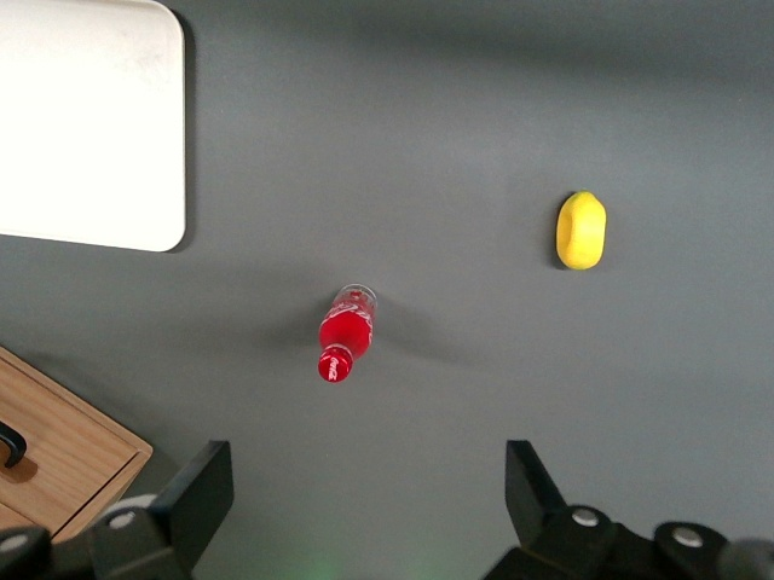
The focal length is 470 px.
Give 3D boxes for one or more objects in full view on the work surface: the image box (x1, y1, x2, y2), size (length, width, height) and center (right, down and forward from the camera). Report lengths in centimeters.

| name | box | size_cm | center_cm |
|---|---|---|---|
| red soda bottle | [318, 284, 377, 382] | [4.6, 3.7, 18.8] | [-3.7, 3.2, 48.2] |

